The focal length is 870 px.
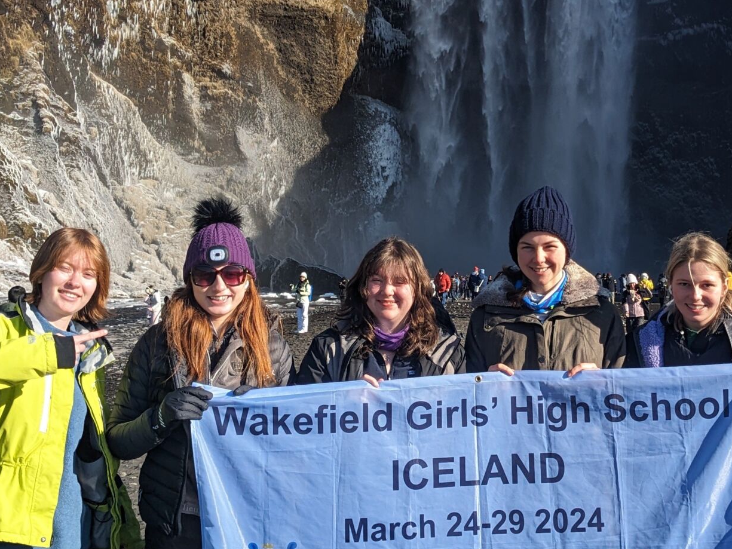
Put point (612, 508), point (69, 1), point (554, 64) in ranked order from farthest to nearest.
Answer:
1. point (554, 64)
2. point (69, 1)
3. point (612, 508)

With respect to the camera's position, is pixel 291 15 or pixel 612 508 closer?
pixel 612 508

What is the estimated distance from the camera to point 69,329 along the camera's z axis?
3.86 metres

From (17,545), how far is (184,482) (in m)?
0.59

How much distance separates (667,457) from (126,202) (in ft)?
141

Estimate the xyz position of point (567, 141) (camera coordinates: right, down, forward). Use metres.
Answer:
(12.15, -7.99, 51.04)

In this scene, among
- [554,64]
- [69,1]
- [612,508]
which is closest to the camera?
[612,508]

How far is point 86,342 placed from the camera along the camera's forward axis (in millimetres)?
3639

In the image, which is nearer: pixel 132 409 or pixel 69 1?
pixel 132 409

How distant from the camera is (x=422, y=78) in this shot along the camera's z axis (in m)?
53.6

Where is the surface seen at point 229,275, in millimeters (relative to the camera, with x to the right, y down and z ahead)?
(-531, -3, 3660)

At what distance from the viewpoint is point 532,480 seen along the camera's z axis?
3553 millimetres

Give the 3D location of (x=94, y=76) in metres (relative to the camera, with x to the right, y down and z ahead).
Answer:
(-12.95, -9.73, 44.38)

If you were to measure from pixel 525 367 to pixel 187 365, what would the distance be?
136 centimetres

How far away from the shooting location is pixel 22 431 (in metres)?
3.49

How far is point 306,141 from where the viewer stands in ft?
167

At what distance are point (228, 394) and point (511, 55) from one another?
168 feet

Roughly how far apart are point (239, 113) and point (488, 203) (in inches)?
635

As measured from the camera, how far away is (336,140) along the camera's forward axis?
170ft

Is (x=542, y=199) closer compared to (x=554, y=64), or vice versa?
(x=542, y=199)

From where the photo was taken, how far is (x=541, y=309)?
364cm

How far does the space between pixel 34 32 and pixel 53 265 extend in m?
42.5

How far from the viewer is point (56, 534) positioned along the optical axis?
351 cm
